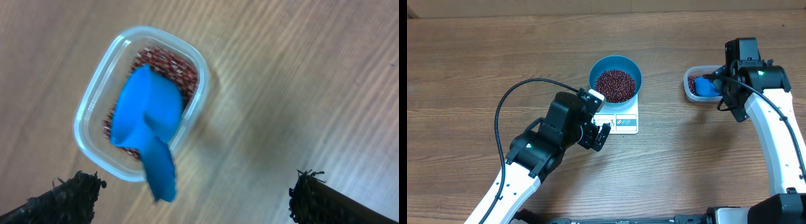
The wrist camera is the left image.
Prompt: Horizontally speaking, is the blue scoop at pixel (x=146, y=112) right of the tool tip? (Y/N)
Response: N.

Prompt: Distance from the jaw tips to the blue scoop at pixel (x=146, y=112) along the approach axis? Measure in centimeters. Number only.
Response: 9.8

